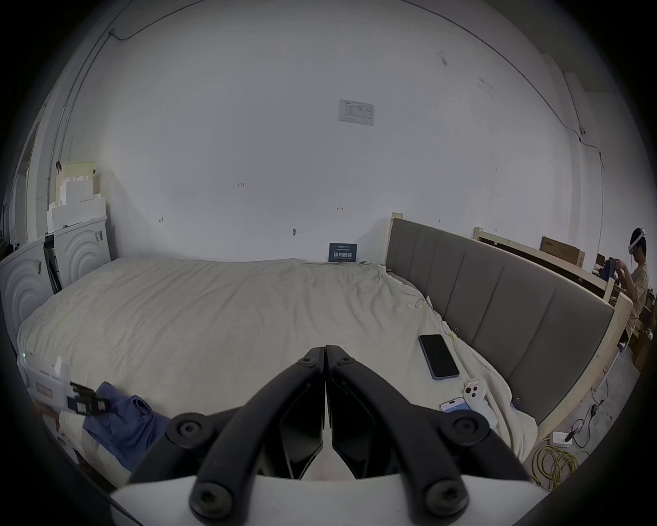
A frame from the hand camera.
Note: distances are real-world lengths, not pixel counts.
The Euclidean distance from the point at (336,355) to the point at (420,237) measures 32.5 inches.
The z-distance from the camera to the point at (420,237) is 31.3 inches.
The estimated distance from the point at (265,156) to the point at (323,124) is 15.5 inches.
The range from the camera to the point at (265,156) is 39.2 inches.
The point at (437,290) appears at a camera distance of 25.1 inches.
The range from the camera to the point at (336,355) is 3.6 inches.
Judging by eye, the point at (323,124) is 38.2 inches from the camera.
